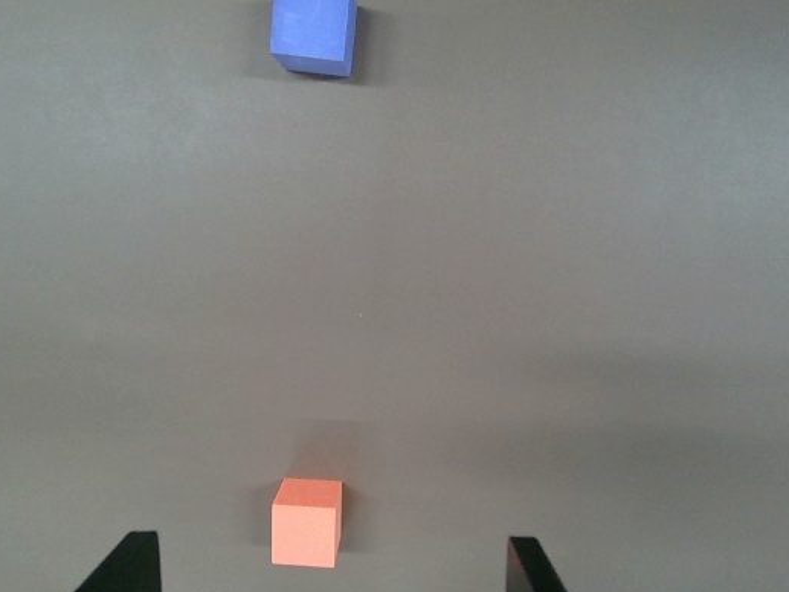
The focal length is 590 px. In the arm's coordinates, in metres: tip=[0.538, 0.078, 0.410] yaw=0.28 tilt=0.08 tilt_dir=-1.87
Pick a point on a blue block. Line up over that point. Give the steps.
Blue block: pixel (315, 8)
Spot straight below the gripper: (382, 313)
Error right in the image ≈ -0.049 m
Error up in the image ≈ 0.254 m
Image right, in the arm's axes = (cos(yaw), sin(yaw)) = (cos(0.28), sin(0.28)) = (0.961, 0.276)
Image up, in the arm's axes = (-sin(yaw), cos(yaw)) = (-0.276, 0.961)
Move = error right × image right + error up × image up = -0.049 × (0.961, 0.276) + 0.254 × (-0.276, 0.961) = (-0.117, 0.231) m
Goal = tip + move = (0.538, 0.078) + (-0.117, 0.231) = (0.421, 0.309) m
Distance to move = √((-0.117)² + 0.231²) = 0.259 m
Lined up before the move (within 0.02 m)? 0.259 ≥ 0.02, so no
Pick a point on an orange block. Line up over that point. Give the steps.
Orange block: pixel (307, 505)
Spot straight below the gripper: (382, 313)
Error right in the image ≈ -0.072 m
Error up in the image ≈ -0.177 m
Image right, in the arm's axes = (cos(yaw), sin(yaw)) = (cos(0.28), sin(0.28)) = (0.961, 0.276)
Image up, in the arm's axes = (-sin(yaw), cos(yaw)) = (-0.276, 0.961)
Move = error right × image right + error up × image up = -0.072 × (0.961, 0.276) + (-0.177) × (-0.276, 0.961) = (-0.020, -0.190) m
Goal = tip + move = (0.538, 0.078) + (-0.020, -0.190) = (0.518, -0.112) m
Distance to move = √((-0.020)² + (-0.190)²) = 0.191 m
Lined up before the move (within 0.02 m)? 0.191 ≥ 0.02, so no
